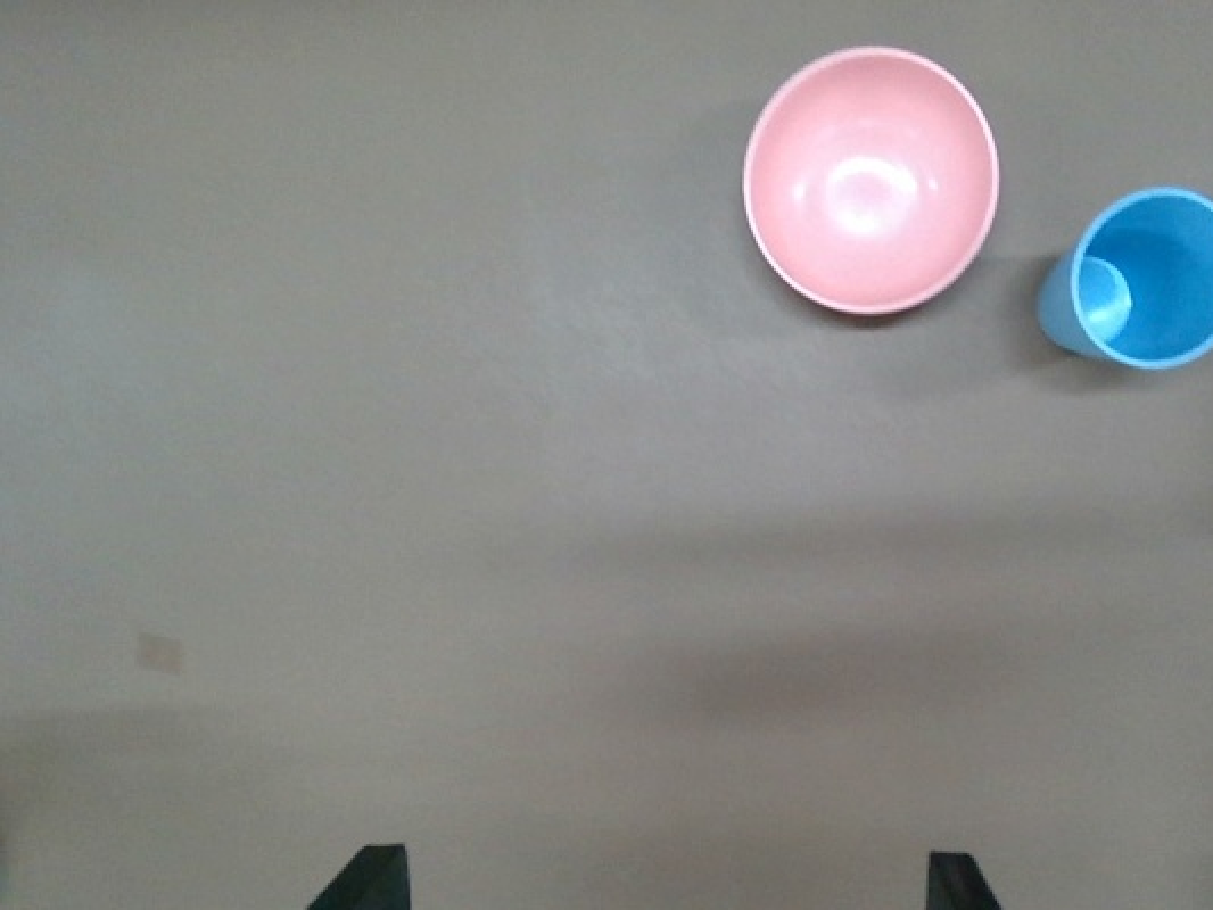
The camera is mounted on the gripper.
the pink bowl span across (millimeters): 138
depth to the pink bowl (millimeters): 506
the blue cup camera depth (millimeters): 492
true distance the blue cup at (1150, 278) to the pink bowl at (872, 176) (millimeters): 167
